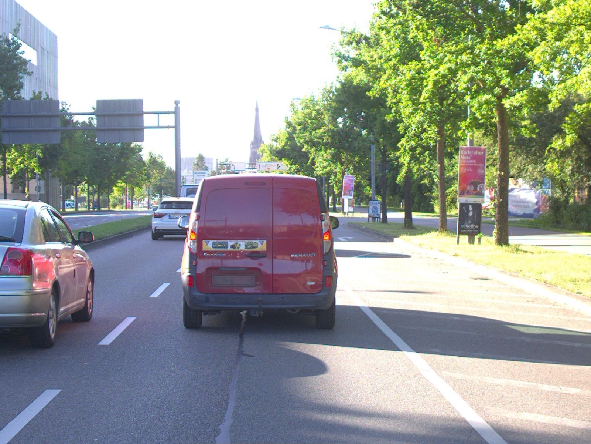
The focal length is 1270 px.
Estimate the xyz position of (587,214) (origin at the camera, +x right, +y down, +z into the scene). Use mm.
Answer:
(11899, -311, 51846)

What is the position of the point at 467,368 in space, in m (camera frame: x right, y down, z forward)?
(1.54, 1.31, 11.40)

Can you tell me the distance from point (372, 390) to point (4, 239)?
12.0 feet

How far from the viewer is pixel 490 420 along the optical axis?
8.75 m

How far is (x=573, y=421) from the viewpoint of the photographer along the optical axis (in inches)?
348

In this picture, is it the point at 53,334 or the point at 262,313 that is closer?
the point at 53,334

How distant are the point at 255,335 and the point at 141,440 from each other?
6124mm

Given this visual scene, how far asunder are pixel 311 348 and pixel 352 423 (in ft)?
13.7

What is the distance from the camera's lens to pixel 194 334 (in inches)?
549

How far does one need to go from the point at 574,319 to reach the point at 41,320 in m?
7.56

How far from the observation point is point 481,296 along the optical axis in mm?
19502

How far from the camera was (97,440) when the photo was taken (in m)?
7.93

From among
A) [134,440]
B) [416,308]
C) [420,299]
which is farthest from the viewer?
[420,299]

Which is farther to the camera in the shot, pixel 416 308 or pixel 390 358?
pixel 416 308

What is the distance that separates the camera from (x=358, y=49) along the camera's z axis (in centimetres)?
5192

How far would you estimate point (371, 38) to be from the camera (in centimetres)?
4235

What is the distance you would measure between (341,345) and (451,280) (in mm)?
9840

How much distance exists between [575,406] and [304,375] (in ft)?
8.03

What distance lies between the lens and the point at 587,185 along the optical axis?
52027 mm

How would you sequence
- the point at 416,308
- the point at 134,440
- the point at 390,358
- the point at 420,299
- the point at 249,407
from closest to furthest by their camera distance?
the point at 134,440 → the point at 249,407 → the point at 390,358 → the point at 416,308 → the point at 420,299

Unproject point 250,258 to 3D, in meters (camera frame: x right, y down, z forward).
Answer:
(-0.47, 0.39, 13.49)

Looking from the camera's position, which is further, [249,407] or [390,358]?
[390,358]

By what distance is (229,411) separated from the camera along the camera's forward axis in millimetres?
9023
